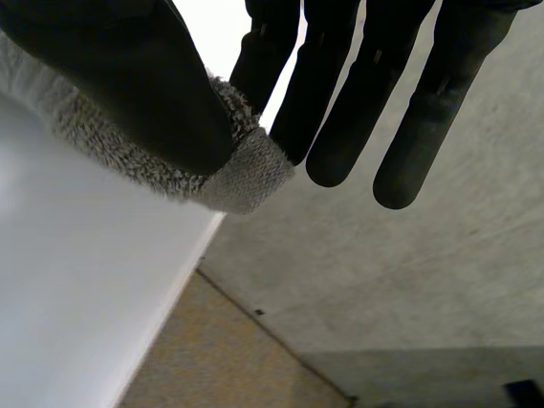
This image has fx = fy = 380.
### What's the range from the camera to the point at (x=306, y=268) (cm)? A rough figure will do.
Close to 99 centimeters.

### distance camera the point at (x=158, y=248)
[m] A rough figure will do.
0.20 meters from the camera.

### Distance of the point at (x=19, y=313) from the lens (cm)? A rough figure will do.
That's 15 centimeters.

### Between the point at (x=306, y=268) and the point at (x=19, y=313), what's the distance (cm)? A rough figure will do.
I get 87 centimeters.

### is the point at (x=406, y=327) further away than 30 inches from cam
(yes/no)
yes

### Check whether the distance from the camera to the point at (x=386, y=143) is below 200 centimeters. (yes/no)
yes

